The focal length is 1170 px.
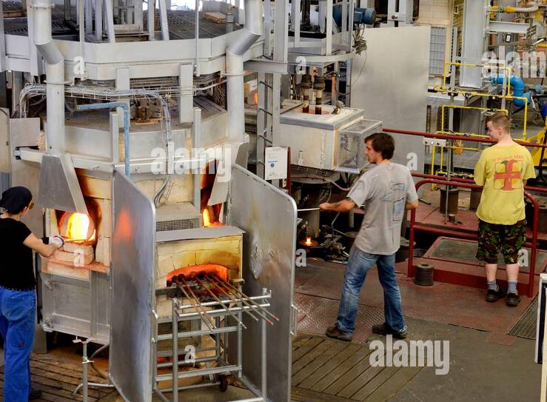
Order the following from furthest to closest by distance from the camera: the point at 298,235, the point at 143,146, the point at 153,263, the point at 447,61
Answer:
the point at 447,61, the point at 298,235, the point at 143,146, the point at 153,263

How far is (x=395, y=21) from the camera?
45.9 ft

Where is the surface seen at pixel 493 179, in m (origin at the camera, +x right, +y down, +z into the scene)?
(1.77, -0.17, 9.61)

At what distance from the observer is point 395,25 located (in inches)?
544

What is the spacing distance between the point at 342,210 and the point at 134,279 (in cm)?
204

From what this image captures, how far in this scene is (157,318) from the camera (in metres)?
7.21

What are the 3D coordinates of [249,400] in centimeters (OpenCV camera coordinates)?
(-15, 129, 761)

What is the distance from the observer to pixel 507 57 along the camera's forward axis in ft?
50.0

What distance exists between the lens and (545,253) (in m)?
11.1

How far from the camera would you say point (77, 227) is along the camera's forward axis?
8569mm

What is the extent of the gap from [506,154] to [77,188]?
137 inches

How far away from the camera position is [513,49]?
15556 millimetres

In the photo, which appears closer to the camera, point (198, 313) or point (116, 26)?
point (198, 313)

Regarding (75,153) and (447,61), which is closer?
(75,153)

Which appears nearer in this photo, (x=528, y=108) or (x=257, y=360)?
(x=257, y=360)

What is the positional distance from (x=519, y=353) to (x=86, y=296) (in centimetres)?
325

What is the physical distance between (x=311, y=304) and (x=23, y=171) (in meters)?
2.69

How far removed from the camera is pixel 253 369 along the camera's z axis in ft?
26.5

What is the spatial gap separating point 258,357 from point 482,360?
1845 millimetres

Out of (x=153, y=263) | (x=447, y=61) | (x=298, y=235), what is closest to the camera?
(x=153, y=263)

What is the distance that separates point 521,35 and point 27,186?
28.0ft

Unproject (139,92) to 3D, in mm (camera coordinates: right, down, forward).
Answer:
(-937, -757, 8179)

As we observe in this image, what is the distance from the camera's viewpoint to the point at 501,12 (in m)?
16.1
